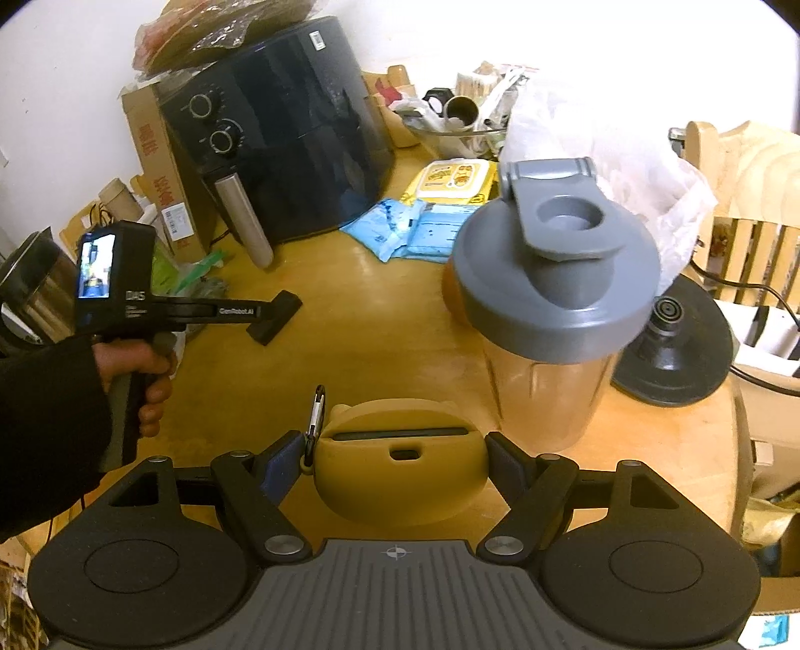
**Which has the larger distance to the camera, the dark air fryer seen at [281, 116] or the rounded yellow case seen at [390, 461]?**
the dark air fryer

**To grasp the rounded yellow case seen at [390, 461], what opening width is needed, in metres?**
0.056 metres

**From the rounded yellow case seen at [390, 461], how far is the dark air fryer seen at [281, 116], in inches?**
16.8 inches

